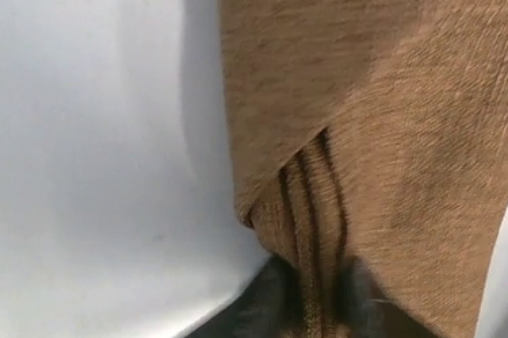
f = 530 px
In the left-right direction, how far is the brown case at (382, 66) from the fingers? Answer in centimeters.
1.7 cm right
Checking: how far is the brown case at (382, 66) from my camera right now? Answer in centimeters.
about 11.7 cm
